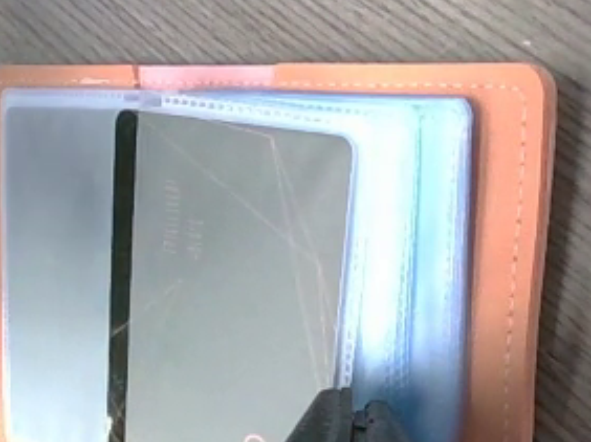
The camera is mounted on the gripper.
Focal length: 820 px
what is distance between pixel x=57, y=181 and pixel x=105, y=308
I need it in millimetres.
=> 35
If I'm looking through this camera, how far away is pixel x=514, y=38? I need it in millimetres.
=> 135
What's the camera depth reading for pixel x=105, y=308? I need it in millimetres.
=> 186
